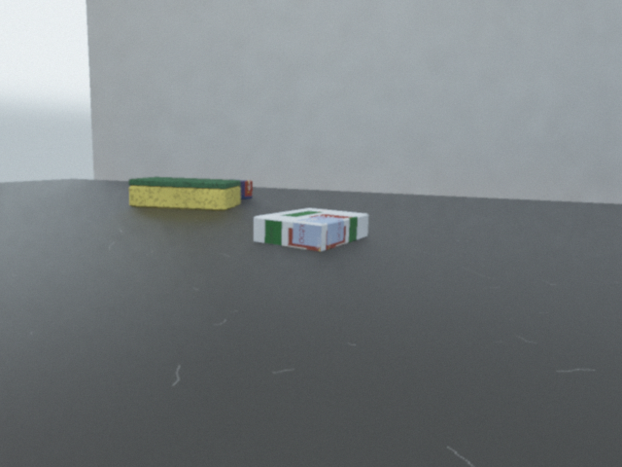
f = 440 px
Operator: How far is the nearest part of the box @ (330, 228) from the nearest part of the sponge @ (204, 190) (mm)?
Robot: 113
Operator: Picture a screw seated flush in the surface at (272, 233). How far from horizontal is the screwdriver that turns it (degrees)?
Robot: 0
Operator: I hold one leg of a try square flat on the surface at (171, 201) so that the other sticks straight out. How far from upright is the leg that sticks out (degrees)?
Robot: 89
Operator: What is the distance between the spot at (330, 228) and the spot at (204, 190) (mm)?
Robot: 184
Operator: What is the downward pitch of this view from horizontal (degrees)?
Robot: 10
